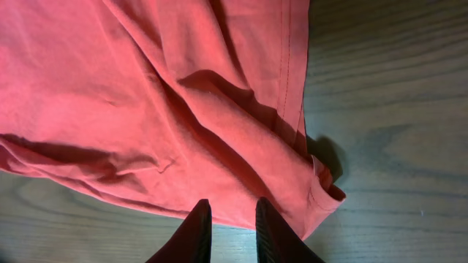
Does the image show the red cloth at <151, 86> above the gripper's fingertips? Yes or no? Yes.
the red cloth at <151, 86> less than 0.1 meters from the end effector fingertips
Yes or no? No.
